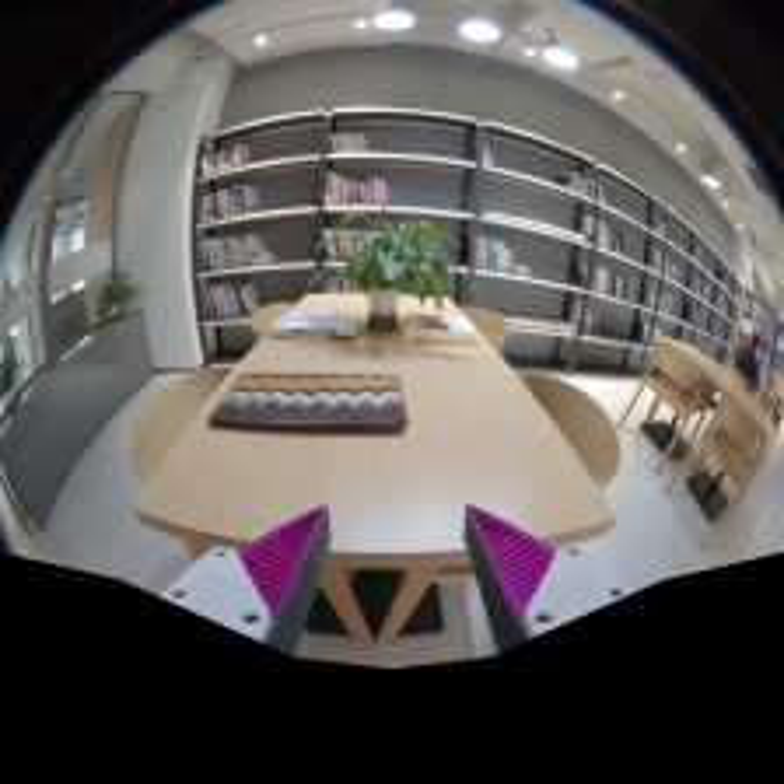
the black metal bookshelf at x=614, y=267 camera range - 86.9 inches
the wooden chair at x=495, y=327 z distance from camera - 48.0 inches
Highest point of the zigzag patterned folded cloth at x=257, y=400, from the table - 0.7 inches
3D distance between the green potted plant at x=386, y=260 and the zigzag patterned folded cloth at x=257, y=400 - 18.1 inches
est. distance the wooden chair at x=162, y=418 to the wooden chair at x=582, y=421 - 39.5 inches
